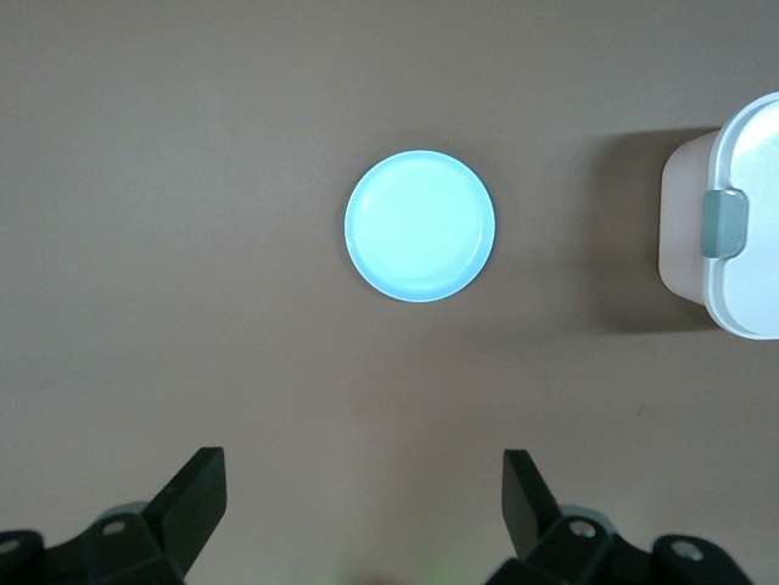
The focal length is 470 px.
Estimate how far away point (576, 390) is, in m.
0.64
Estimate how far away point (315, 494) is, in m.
0.66
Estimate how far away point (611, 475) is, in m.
0.66
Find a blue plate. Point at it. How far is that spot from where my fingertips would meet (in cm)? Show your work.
Where the fingertips would meet: pixel (363, 476), depth ≈ 16.4 cm
Blue plate: pixel (420, 216), depth ≈ 59.3 cm
Ahead = object depth − fingertip depth = 59.3 − 16.4 = 42.9 cm
Right of the fingertips ≈ 4.4 cm
Down from the fingertips ≈ -16.4 cm
Straight-line distance = √(ahead² + right² + down²) = √(42.9² + 4.4² + (-16.4)²) = 46.1 cm
